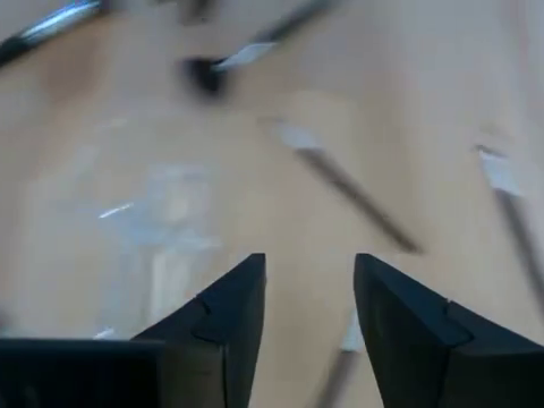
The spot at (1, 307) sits 23.4 cm from the camera.
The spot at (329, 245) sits 24.3 cm from the camera.
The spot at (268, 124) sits 27.0 cm from the camera.
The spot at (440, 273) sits 23.6 cm from the camera.
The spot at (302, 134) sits 26.7 cm from the camera.
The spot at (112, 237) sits 24.7 cm from the camera.
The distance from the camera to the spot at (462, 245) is 24.2 cm.
